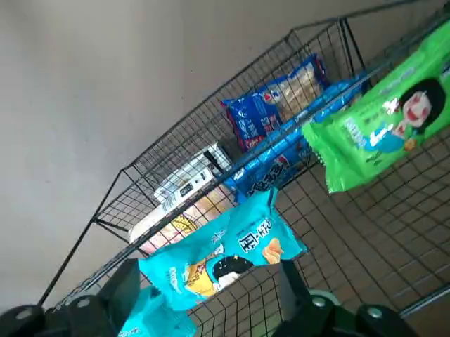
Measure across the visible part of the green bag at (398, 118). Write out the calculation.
Actual span ≈ 4.5 cm
Opposite edges: (375, 86), (416, 144)
Span in pixels = √((416 − 375)² + (144 − 86)²) = 71 px
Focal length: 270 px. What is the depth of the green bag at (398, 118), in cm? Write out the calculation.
Depth = focal length × actual span / span in pixels = 270 × 4.5 / 71 = 17.1 cm
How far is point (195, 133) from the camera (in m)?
0.56
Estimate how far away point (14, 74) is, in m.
0.55
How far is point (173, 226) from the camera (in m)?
0.39
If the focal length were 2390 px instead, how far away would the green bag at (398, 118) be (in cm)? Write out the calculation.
Depth = focal length × actual span / span in pixels = 2390 × 4.5 / 71 = 151.5 cm
